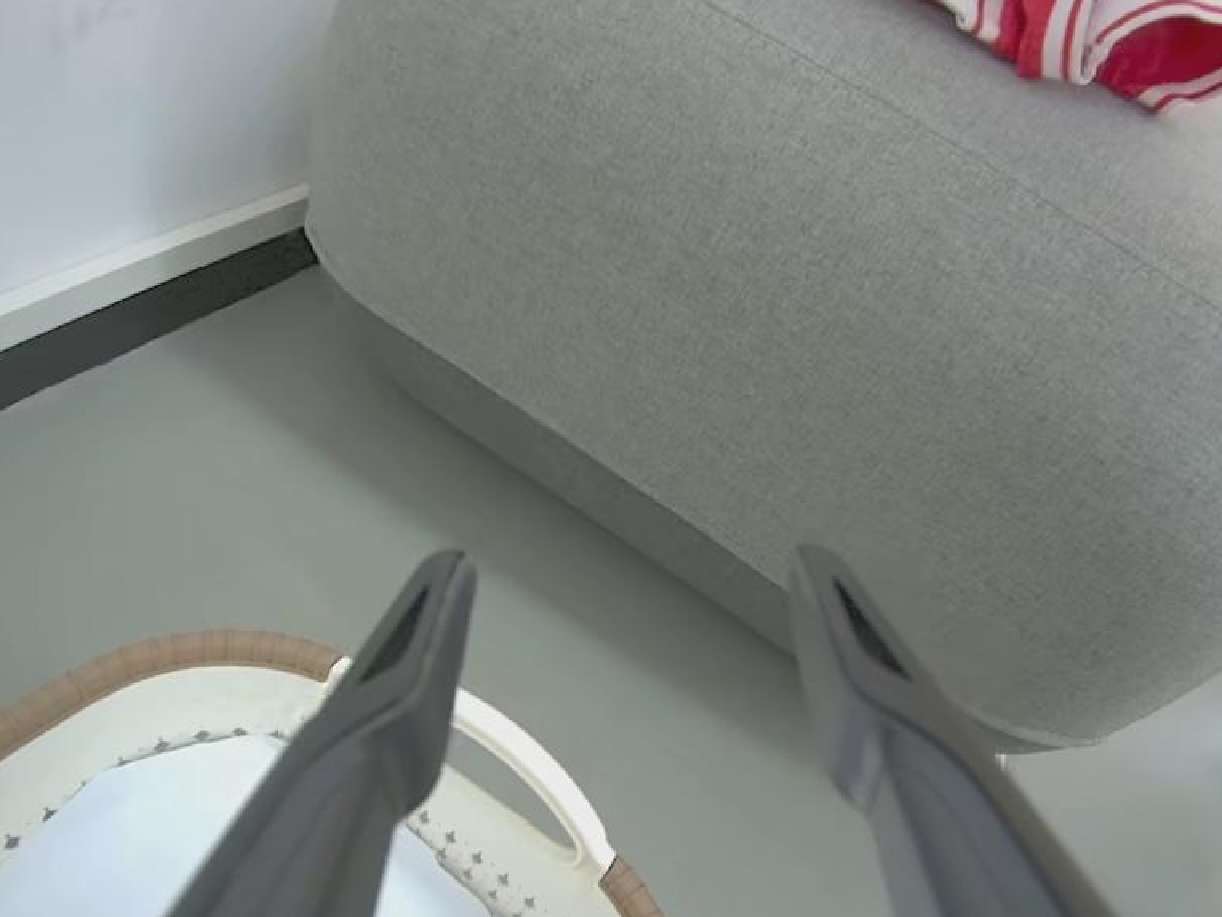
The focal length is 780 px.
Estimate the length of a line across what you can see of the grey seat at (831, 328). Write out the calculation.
Real span ≈ 30.8 cm
Opposite edges: (723, 602), (952, 27)
Span in the image = √((952 - 723)² + (602 - 27)²) = 619 px
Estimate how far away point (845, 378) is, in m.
0.348
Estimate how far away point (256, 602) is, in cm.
43.6
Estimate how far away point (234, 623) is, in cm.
42.4
